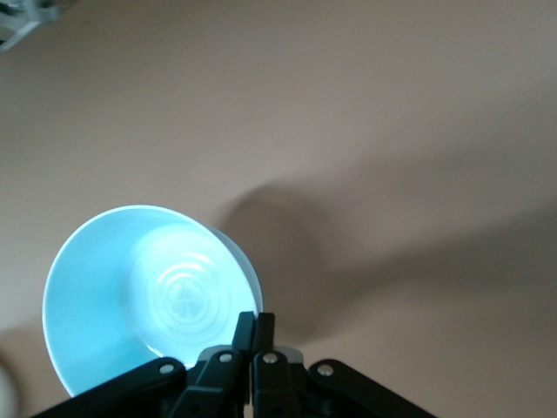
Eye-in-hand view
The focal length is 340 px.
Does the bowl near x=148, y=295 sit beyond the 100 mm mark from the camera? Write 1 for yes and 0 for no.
1

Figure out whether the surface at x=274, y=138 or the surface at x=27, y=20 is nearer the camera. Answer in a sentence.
The surface at x=274, y=138 is the nearer one.

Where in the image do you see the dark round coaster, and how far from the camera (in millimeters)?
I don't see a dark round coaster.

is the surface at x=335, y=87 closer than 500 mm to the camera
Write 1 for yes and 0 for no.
1

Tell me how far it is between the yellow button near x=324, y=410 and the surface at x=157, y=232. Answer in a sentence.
I can't see the yellow button here.

